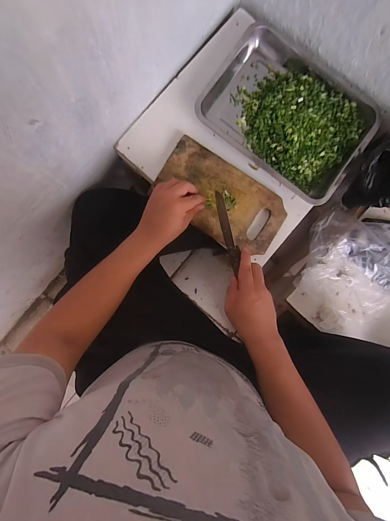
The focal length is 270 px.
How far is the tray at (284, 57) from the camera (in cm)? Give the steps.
Opposite edges: (222, 66), (352, 159)
Actual size ≈ 34.6 cm
Size in the image = √((352 − 222)² + (159 − 66)²) = 160 px
Distance = focal length × actual size / size in the image = 270 × 34.6 / 160 = 58.4 cm
